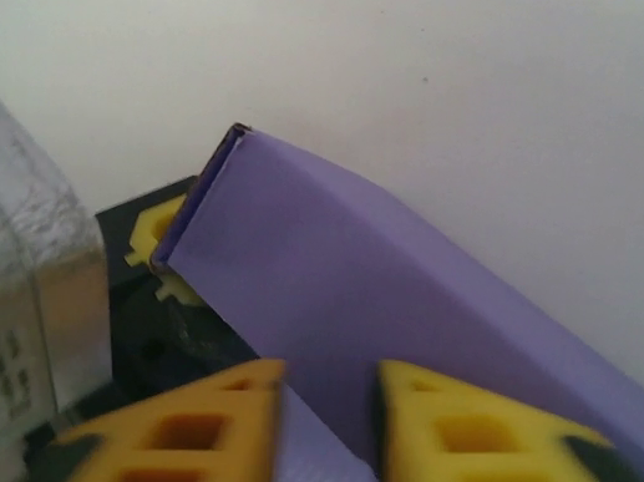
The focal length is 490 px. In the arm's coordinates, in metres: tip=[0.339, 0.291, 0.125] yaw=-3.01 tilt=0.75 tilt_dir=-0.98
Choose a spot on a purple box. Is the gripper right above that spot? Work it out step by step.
Purple box: pixel (317, 264)
Where the gripper would land: (337, 388)
Error right in the picture ≈ -0.004 m
Error up in the picture ≈ 0.024 m
Picture right, in the arm's axes = (cos(yaw), sin(yaw)) = (cos(-3.01), sin(-3.01)) = (-0.991, -0.131)
Picture up, in the arm's axes = (-sin(yaw), cos(yaw)) = (0.131, -0.991)
Move = error right × picture right + error up × picture up = -0.004 × (-0.991, -0.131) + 0.024 × (0.131, -0.991) = (0.007, -0.023) m
Goal = tip + move = (0.339, 0.291) + (0.007, -0.023) = (0.346, 0.268) m
Length of the move = √(0.007² + (-0.023)²) = 0.024 m
Lined up (within 0.02 m)? 0.024 ≥ 0.02, so no
